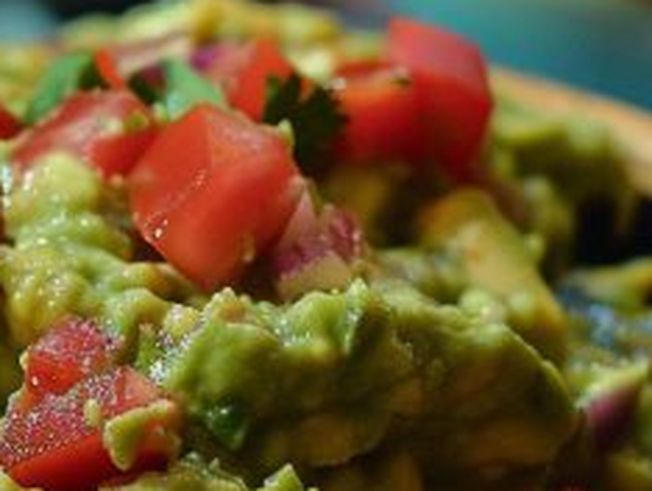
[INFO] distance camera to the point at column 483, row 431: 32.7 centimeters
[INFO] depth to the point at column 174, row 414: 30.9 centimeters
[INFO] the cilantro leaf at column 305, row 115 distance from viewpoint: 35.0 centimeters
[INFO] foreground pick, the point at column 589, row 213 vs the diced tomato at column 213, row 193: the diced tomato at column 213, row 193
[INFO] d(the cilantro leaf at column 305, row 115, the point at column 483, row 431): 4.6 centimeters
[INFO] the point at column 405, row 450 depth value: 32.5 centimeters
